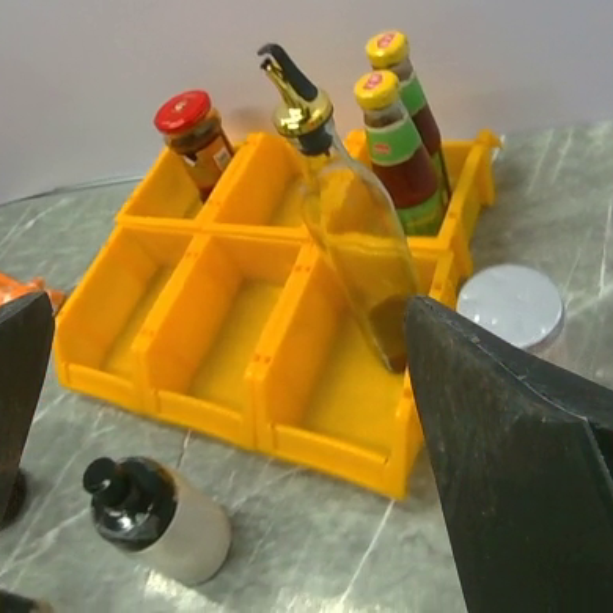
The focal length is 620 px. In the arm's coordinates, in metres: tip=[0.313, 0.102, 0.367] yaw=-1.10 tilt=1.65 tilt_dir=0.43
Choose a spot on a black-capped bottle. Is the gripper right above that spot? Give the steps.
Black-capped bottle: at (161, 521)
Going straight down, the gripper lands: below the image
Error right in the image ≈ -0.174 m
Error up in the image ≈ 0.058 m
Image right, in the arm's axes = (cos(yaw), sin(yaw)) = (cos(-1.10), sin(-1.10)) = (0.454, -0.891)
Image up, in the arm's axes = (-sin(yaw), cos(yaw)) = (0.891, 0.454)
Move = error right × image right + error up × image up = -0.174 × (0.454, -0.891) + 0.058 × (0.891, 0.454) = (-0.027, 0.181) m
New position = tip + move = (0.313, 0.102) + (-0.027, 0.181) = (0.286, 0.283) m
Distance to move = √((-0.027)² + 0.181²) = 0.183 m
Lined up (within 0.02 m)? 0.183 ≥ 0.02, so no
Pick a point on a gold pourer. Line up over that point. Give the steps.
Gold pourer: at (356, 228)
Going straight down, the gripper lands: below the image
Error right in the image ≈ 0.000 m
Error up in the image ≈ 0.190 m
Image right, in the arm's axes = (cos(yaw), sin(yaw)) = (cos(-1.10), sin(-1.10)) = (0.454, -0.891)
Image up, in the arm's axes = (-sin(yaw), cos(yaw)) = (0.891, 0.454)
Move = error right × image right + error up × image up = 0.000 × (0.454, -0.891) + 0.190 × (0.891, 0.454) = (0.169, 0.086) m
New position = tip + move = (0.313, 0.102) + (0.169, 0.086) = (0.482, 0.188) m
Distance to move = √(0.169² + 0.086²) = 0.190 m
Lined up before moving (within 0.02 m)? 0.190 ≥ 0.02, so no
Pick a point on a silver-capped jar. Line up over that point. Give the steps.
Silver-capped jar: at (513, 307)
Going straight down, the gripper lands: below the image
Error right in the image ≈ 0.075 m
Error up in the image ≈ 0.123 m
Image right, in the arm's axes = (cos(yaw), sin(yaw)) = (cos(-1.10), sin(-1.10)) = (0.454, -0.891)
Image up, in the arm's axes = (-sin(yaw), cos(yaw)) = (0.891, 0.454)
Move = error right × image right + error up × image up = 0.075 × (0.454, -0.891) + 0.123 × (0.891, 0.454) = (0.144, -0.011) m
New position = tip + move = (0.313, 0.102) + (0.144, -0.011) = (0.457, 0.091) m
Distance to move = √(0.144² + (-0.011)²) = 0.144 m
Lined up before moving (within 0.02 m)? 0.144 ≥ 0.02, so no
